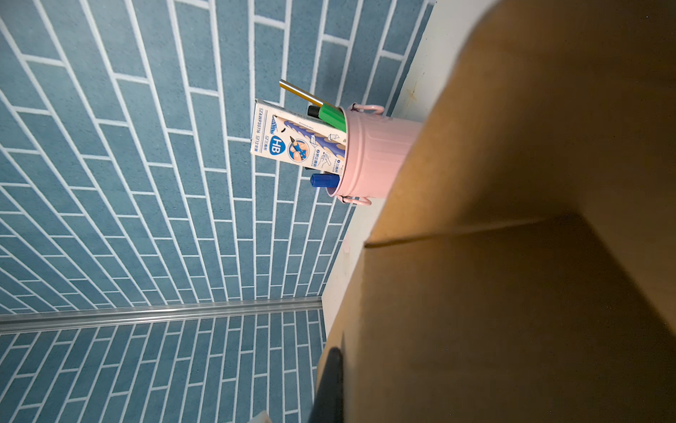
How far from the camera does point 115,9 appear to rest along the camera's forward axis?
276mm

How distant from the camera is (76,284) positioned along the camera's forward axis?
59.0cm

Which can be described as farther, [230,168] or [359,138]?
[230,168]

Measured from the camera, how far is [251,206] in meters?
0.508

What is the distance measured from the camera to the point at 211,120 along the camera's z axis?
374 mm

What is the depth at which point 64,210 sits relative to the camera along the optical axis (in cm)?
44.3

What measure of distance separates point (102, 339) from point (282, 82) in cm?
84.6

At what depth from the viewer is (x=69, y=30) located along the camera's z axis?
0.282 metres

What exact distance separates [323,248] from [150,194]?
39.2cm

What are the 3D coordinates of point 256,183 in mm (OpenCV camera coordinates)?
(-155, -49, 471)

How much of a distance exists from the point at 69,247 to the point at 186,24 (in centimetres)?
51.0

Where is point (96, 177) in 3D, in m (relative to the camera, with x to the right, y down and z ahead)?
(-0.399, -0.052, 0.408)

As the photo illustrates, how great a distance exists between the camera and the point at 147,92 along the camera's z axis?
13.16 inches

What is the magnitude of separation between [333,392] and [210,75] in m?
0.382

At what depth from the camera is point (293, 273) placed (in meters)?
0.724

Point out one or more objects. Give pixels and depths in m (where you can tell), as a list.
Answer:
- cardboard (513, 293)
- pencil pack (297, 137): 0.264 m

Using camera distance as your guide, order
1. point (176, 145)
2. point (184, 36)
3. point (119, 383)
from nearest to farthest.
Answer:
point (184, 36) < point (176, 145) < point (119, 383)

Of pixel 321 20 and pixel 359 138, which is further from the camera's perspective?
pixel 321 20
